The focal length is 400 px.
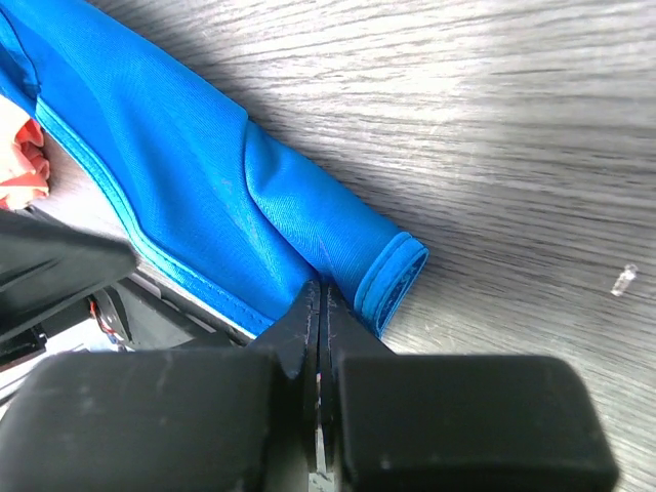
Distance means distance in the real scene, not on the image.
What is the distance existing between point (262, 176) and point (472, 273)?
72 mm

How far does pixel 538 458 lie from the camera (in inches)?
1.18

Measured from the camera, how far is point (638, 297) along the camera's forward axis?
0.088m

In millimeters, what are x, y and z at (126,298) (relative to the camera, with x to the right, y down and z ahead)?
(-204, 54, 402)

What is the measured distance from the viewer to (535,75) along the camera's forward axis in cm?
8.3

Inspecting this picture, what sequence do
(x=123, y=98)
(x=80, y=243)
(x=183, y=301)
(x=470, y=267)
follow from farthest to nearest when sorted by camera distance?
(x=183, y=301) > (x=80, y=243) > (x=123, y=98) > (x=470, y=267)

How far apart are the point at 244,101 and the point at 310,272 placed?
0.070 meters

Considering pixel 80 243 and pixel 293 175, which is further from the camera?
pixel 80 243

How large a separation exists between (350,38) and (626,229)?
8.2 centimetres

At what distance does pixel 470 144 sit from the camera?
3.89 inches

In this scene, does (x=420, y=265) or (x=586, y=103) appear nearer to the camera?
(x=586, y=103)

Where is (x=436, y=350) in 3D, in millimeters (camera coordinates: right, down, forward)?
(37, 36, 137)

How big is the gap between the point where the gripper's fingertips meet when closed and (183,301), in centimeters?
20.7

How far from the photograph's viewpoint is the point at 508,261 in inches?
4.14

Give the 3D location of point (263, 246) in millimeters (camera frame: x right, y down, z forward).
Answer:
(-23, 0, 140)

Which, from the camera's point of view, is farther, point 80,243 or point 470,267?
point 80,243

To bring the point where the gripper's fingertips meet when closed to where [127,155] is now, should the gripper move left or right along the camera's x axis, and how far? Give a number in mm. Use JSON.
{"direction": "left", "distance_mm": 78}

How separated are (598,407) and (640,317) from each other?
0.102ft

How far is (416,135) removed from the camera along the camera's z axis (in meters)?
0.108

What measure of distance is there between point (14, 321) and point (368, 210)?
19.8cm

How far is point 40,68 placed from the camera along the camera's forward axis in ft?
0.601

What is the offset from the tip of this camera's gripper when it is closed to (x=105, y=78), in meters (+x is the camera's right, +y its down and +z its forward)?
(-0.085, -0.083, 0.006)

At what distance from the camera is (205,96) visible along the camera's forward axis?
0.471ft

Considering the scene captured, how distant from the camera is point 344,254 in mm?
120

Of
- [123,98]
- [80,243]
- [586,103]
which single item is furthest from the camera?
[80,243]

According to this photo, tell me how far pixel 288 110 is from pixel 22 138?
1.068 feet

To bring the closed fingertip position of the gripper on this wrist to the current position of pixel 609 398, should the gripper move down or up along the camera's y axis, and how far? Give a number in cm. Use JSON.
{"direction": "down", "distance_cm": 2.1}
